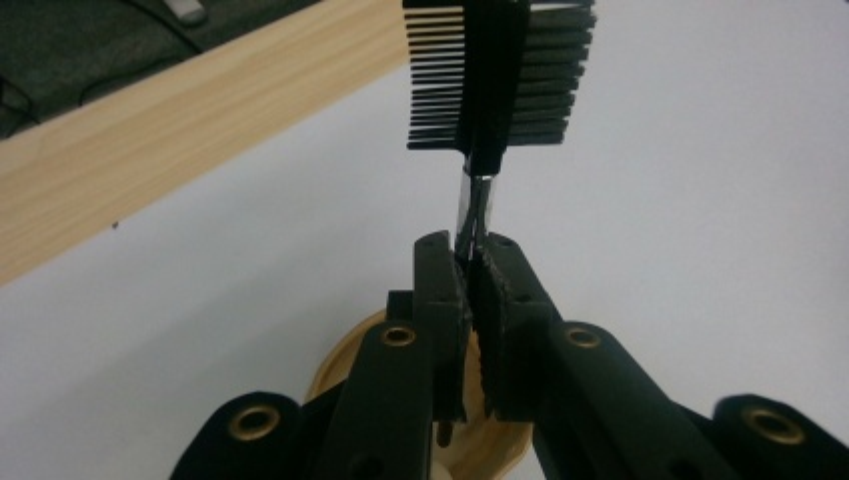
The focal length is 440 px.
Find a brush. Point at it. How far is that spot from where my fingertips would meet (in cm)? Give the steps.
Where the fingertips would meet: pixel (461, 269), depth ~ 11.4 cm
Brush: pixel (497, 49), depth ~ 7.6 cm
Forward = object depth - fingertip depth = 7.6 - 11.4 = -3.8 cm
Right of the fingertips ~ 0.3 cm
Down from the fingertips ~ -4.1 cm
Straight-line distance = sqrt(forward**2 + right**2 + down**2) = sqrt((-3.8)**2 + 0.3**2 + (-4.1)**2) = 5.6 cm
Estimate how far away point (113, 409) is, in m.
0.19
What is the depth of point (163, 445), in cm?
19.1
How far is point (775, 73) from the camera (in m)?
0.35
